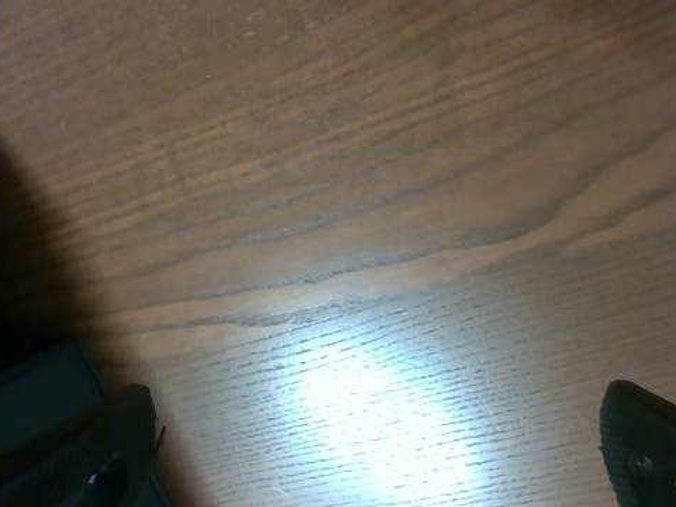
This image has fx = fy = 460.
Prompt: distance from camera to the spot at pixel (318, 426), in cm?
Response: 25.9 centimetres.

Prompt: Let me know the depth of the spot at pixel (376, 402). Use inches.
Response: 9.7 inches.

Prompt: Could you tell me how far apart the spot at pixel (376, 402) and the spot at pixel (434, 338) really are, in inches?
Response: 1.9 inches.

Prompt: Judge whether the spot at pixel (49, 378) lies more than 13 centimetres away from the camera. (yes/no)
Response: Yes.

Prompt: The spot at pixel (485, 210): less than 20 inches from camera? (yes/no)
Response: Yes.

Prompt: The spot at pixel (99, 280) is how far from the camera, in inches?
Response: 10.3 inches.

